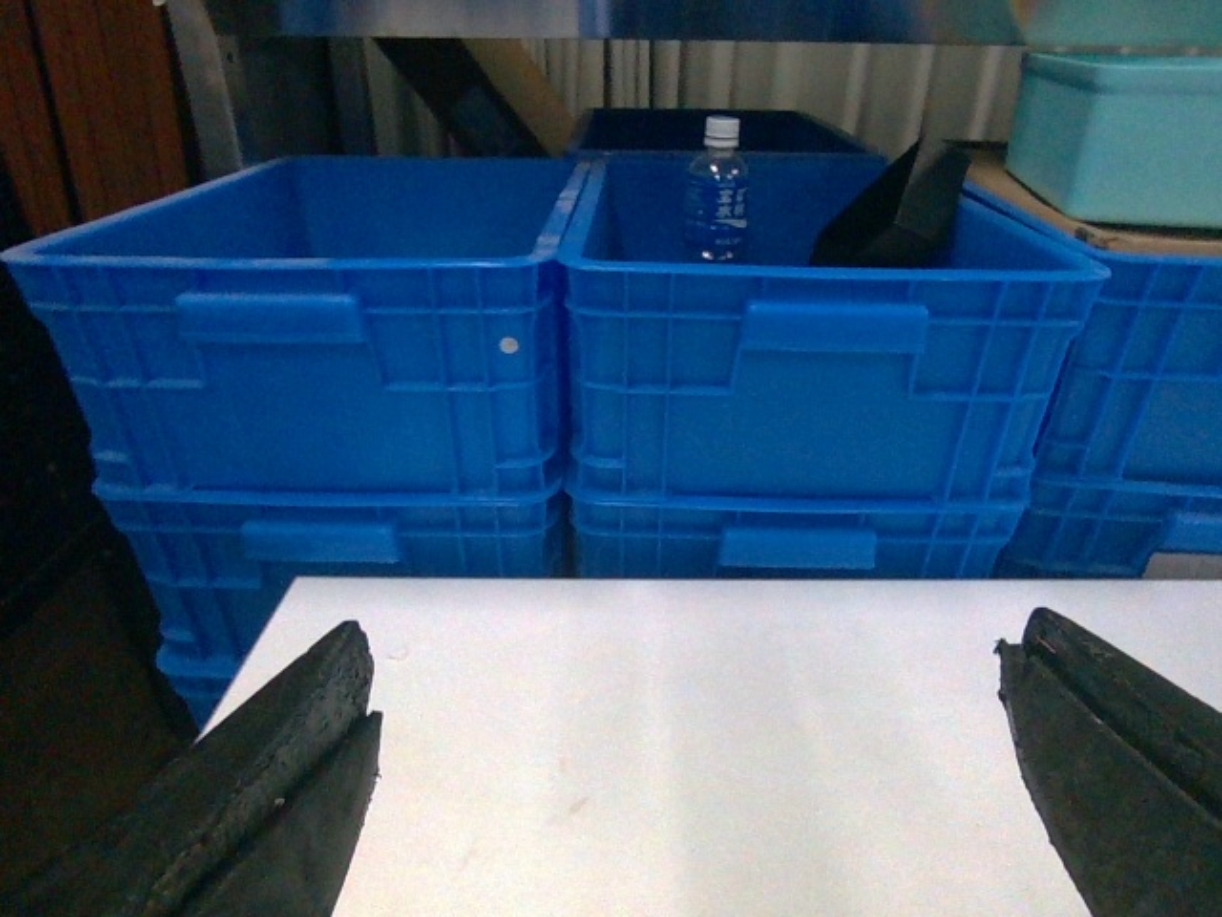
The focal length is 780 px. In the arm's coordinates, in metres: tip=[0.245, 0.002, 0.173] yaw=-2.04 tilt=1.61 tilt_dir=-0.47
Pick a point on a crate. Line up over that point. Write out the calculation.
Crate: pixel (329, 323)
Where the gripper would land: below the picture
Error right in the picture ≈ -0.174 m
Error up in the picture ≈ 0.343 m
Picture right, in the arm's axes = (cos(yaw), sin(yaw)) = (cos(-2.04), sin(-2.04)) = (-0.452, -0.892)
Picture up, in the arm's axes = (-sin(yaw), cos(yaw)) = (0.892, -0.452)
Move = error right · picture right + error up · picture up = -0.174 · (-0.452, -0.892) + 0.343 · (0.892, -0.452) = (0.385, 0.000) m
New position = tip + move = (0.245, 0.002) + (0.385, 0.000) = (0.630, 0.002) m
Length of the move = √(0.385² + 0.000²) = 0.385 m
Lined up already (within 0.02 m)? 0.385 ≥ 0.02, so no
